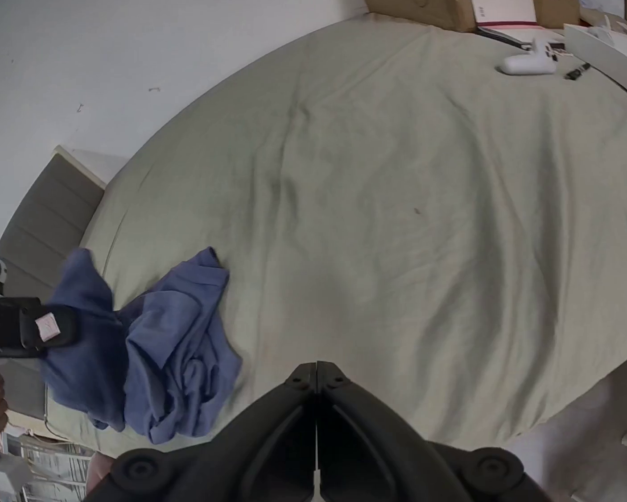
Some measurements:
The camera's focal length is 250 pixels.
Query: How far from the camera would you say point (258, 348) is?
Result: roughly 20 cm
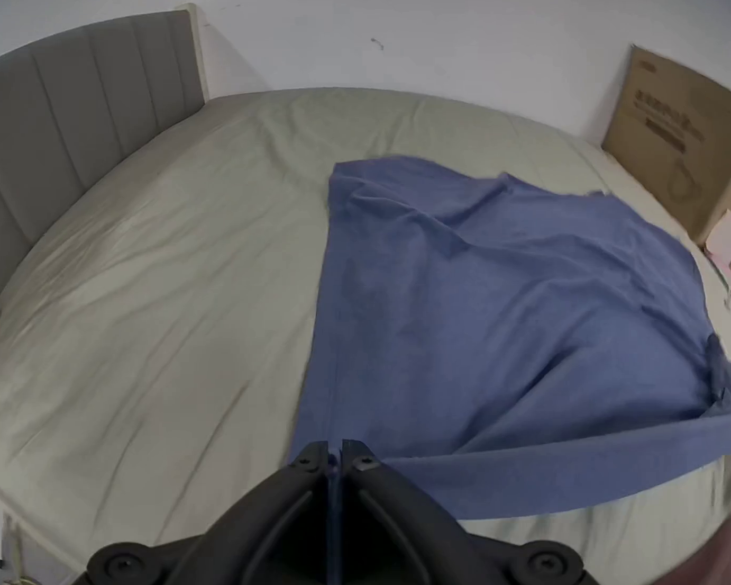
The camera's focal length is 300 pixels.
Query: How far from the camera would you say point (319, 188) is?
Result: roughly 36 cm
